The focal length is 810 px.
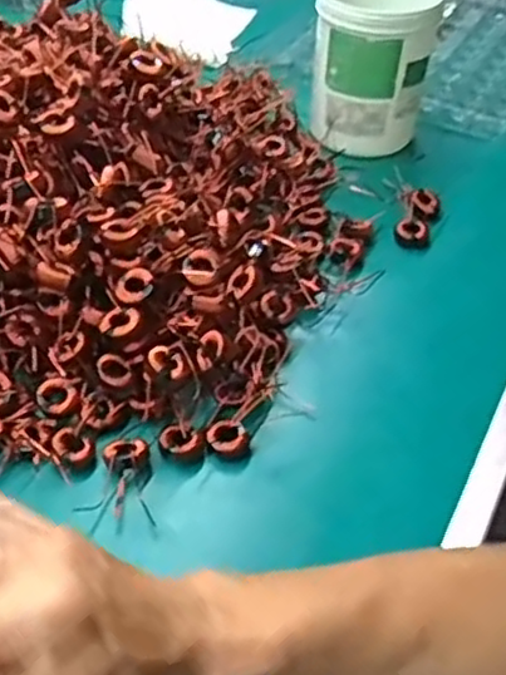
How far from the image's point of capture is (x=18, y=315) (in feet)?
1.720

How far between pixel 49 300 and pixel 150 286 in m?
0.071

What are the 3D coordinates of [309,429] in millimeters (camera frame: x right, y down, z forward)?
(36, 61, 535)

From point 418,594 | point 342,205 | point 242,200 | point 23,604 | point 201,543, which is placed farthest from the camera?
point 342,205

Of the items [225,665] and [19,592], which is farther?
[225,665]

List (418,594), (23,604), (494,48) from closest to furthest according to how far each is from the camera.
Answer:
(23,604) → (418,594) → (494,48)

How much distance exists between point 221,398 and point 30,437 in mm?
125

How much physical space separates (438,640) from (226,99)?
0.454 meters

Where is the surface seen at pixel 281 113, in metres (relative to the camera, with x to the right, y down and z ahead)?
(0.026, -0.210, 0.769)

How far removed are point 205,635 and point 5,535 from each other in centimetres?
9.1

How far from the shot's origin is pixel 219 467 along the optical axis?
506mm

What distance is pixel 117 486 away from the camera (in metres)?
0.486

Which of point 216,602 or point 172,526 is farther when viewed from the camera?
point 172,526

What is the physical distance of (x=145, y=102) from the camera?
580 millimetres

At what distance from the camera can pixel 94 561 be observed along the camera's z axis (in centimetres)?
30.6

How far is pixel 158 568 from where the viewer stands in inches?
17.99

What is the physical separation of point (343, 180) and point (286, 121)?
0.369 feet

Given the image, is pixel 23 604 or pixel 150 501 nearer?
pixel 23 604

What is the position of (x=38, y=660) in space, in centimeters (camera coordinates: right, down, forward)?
(-7.6, 11.4, 28.2)

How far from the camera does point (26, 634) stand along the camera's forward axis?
0.922ft

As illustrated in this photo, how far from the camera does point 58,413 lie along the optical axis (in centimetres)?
50.4

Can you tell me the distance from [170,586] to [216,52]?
2.464 ft

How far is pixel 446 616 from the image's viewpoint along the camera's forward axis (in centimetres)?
39.8
